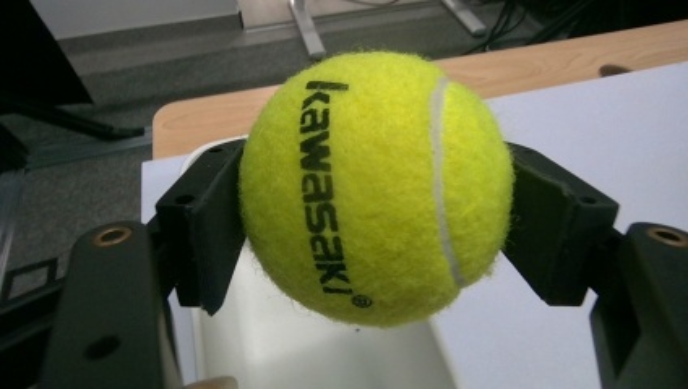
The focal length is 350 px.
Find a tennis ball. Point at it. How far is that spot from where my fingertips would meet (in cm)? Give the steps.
Where the fingertips would meet: at (359, 179), depth ≈ 10.8 cm
Tennis ball: at (375, 174), depth ≈ 7.0 cm
Ahead = object depth − fingertip depth = 7.0 − 10.8 = -3.8 cm
Right of the fingertips ≈ 0.2 cm
Down from the fingertips ≈ 0.1 cm
Total distance = √(ahead² + right² + down²) = √((-3.8)² + 0.2² + 0.1²) = 3.8 cm
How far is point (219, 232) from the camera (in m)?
0.085
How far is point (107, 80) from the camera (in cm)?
138.7
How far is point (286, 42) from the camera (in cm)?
158.5
